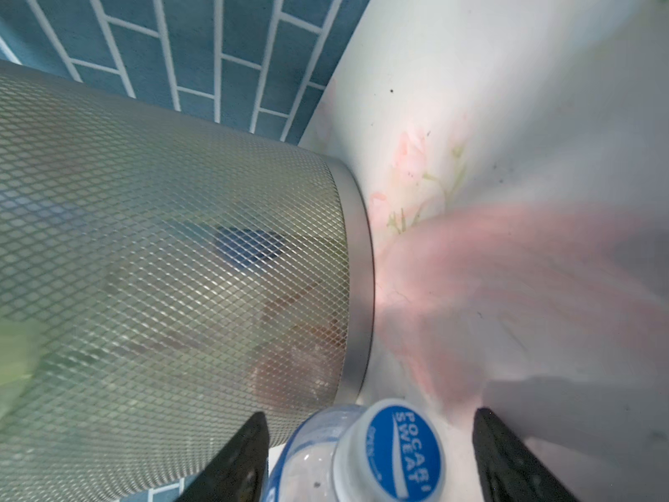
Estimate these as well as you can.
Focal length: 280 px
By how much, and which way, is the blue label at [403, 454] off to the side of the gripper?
1.1 cm to the right
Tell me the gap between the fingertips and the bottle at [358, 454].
About 1.4 cm
